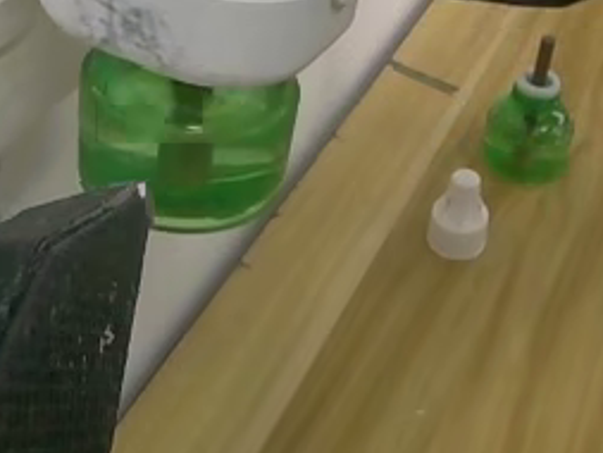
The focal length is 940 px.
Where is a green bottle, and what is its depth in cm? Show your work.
Location: (527, 141)
Edges: (492, 109), (566, 109)
Span in pixels = 566 - 492 = 74 px
True span ≈ 3.6 cm
Distance from the camera = focal length · true span / span in pixels = 940 · 3.6 / 74 = 45.7 cm
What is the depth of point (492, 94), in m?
0.503
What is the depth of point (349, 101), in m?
0.503
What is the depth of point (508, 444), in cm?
35.0
